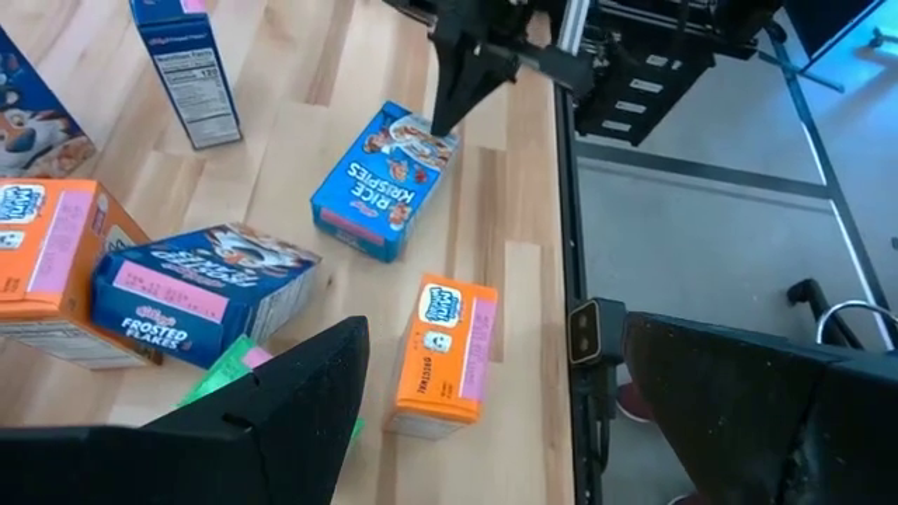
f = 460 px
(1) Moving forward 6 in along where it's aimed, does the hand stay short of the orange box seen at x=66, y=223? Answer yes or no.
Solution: no
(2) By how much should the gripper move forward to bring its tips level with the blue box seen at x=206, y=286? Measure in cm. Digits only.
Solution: 10.8
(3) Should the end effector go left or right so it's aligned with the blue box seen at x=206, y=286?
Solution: left
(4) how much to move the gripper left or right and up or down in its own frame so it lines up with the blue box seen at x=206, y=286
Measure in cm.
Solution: left by 13.2, down by 3.5
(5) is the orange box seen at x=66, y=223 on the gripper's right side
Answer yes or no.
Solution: no
